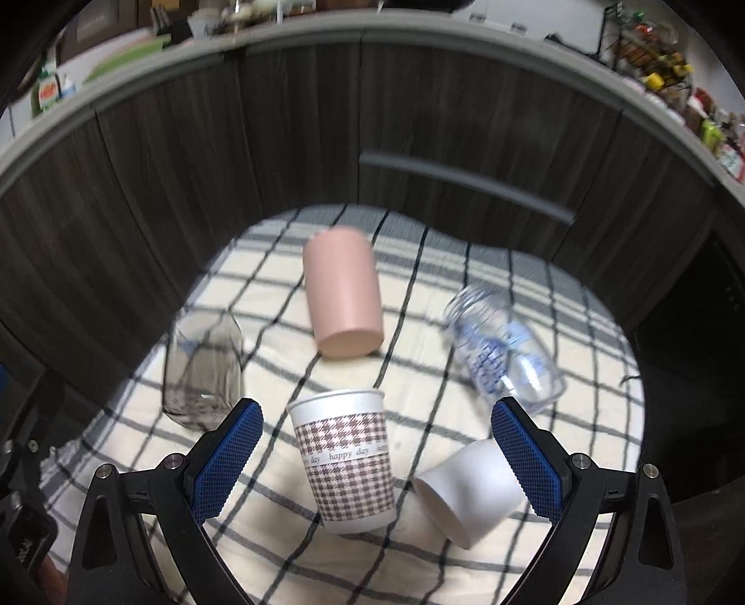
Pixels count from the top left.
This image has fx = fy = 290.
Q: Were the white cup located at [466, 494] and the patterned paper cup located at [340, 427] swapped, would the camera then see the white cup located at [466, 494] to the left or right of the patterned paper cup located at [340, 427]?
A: left
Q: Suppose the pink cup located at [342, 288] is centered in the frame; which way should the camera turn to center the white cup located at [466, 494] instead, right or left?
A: right
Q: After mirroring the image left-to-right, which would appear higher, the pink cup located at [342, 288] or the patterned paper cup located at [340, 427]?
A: the pink cup
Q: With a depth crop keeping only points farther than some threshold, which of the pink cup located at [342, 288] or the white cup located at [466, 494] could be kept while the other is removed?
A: the pink cup
